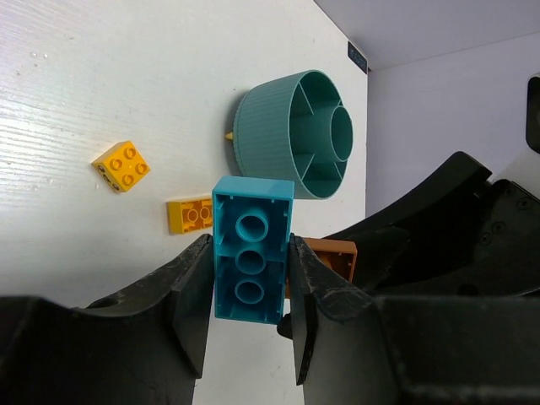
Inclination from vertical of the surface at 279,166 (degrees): 1
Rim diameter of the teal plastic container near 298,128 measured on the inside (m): 0.059
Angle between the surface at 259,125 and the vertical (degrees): 3
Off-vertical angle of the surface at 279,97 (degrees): 1
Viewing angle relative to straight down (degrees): 53
